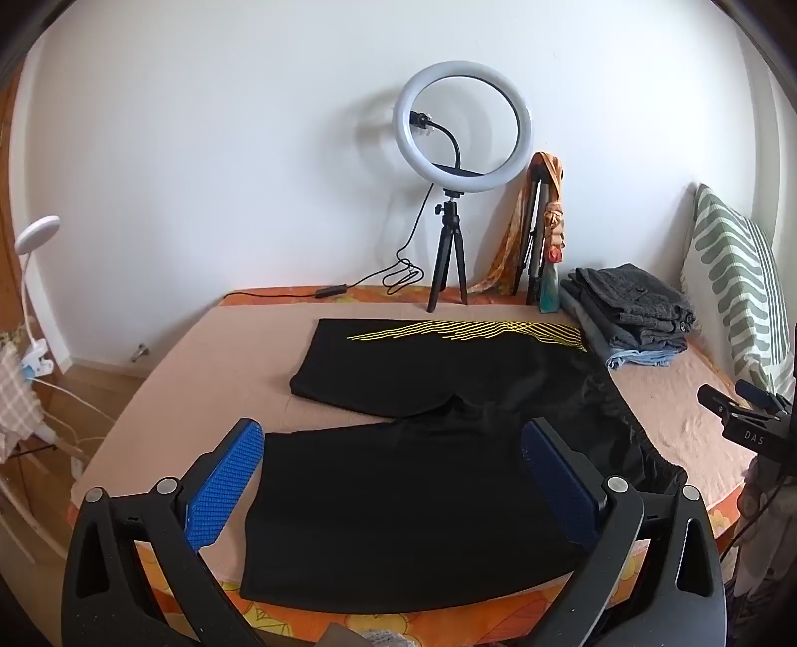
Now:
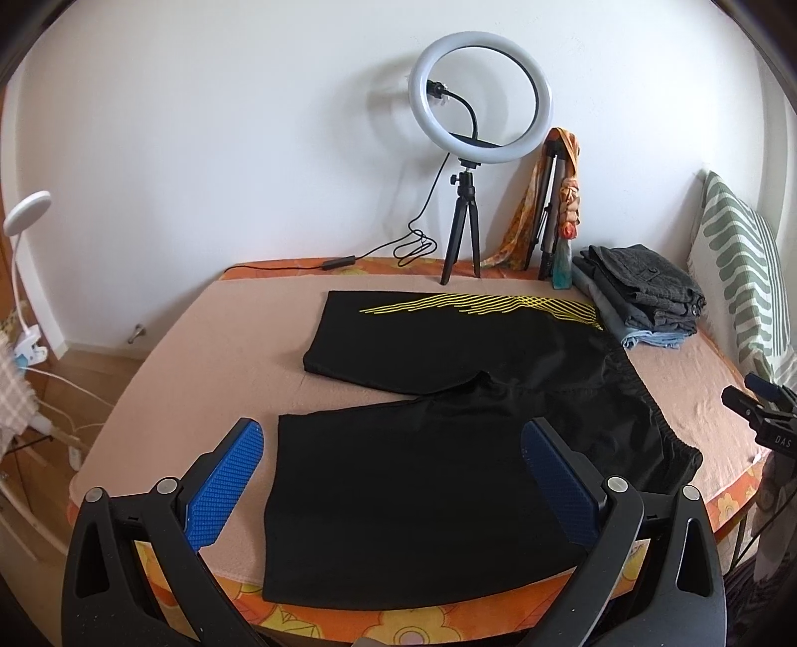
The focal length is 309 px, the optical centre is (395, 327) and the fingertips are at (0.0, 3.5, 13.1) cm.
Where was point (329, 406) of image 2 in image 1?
[313, 426]
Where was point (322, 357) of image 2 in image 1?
[308, 381]
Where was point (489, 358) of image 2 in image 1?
[468, 382]
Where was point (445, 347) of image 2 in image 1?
[425, 372]
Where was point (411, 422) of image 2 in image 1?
[389, 441]
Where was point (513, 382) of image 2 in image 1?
[487, 404]
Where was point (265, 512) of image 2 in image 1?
[246, 520]
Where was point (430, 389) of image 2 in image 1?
[406, 412]
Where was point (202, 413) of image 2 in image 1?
[197, 429]
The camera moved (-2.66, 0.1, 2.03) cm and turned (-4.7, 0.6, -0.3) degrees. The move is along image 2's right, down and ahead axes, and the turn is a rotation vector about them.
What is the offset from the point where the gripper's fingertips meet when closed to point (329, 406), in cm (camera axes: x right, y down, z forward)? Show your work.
Same point in image 1: (313, 426)
Lens distortion: too large to triangulate
Depth: about 30.3 cm
Right of the camera: about -6.7 cm
Down from the camera: about 8.1 cm
Offset = (right, down, depth) - fingertips = (-6.7, 8.1, 30.3) - (0.0, 3.5, 13.1) = (-6.7, 4.6, 17.2) cm
Would the fingertips close on that exact spot? no
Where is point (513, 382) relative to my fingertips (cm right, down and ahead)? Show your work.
Same point in image 1: (487, 404)
Lens distortion: too large to triangulate
Depth: about 30.4 cm
Right of the camera: about 12.4 cm
Down from the camera: about 5.8 cm
Offset = (right, down, depth) - fingertips = (12.4, 5.8, 30.4) - (0.0, 3.5, 13.1) = (12.4, 2.3, 17.3) cm
Would the fingertips close on that exact spot? no
